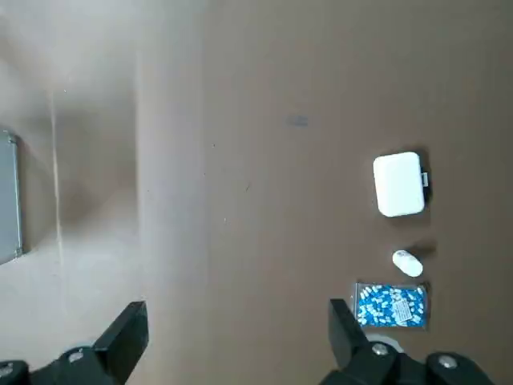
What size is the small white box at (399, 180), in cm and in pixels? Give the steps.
Real span ≈ 10.7 cm
Opposite edges: (396, 154), (404, 215)
Span in pixels = √((404 - 396)² + (215 - 154)²) = 62 px
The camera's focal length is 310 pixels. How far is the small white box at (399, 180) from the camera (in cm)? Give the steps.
Depth = focal length · real span / span in pixels = 310 · 10.7 / 62 = 53.5 cm
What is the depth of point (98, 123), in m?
0.581
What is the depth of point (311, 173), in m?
0.573
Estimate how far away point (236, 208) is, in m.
0.587
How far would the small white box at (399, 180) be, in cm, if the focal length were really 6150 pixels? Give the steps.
Depth = focal length · real span / span in pixels = 6150 · 10.7 / 62 = 1061.4 cm
